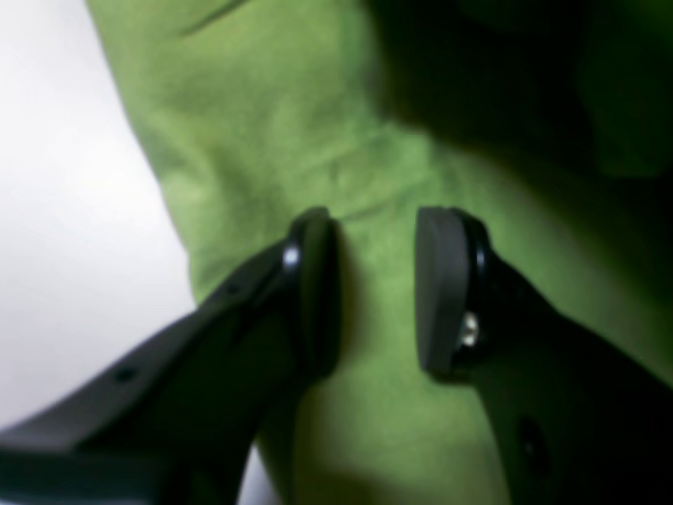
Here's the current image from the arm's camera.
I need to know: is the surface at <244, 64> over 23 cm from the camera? no
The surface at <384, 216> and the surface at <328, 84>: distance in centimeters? 4 cm
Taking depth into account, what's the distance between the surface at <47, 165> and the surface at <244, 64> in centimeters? 6 cm
